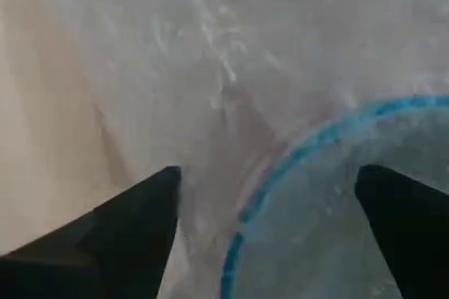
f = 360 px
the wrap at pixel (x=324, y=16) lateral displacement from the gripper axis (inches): right 1
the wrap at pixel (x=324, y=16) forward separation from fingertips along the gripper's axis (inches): 3
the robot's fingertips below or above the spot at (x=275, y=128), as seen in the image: below
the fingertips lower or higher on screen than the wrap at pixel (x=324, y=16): lower
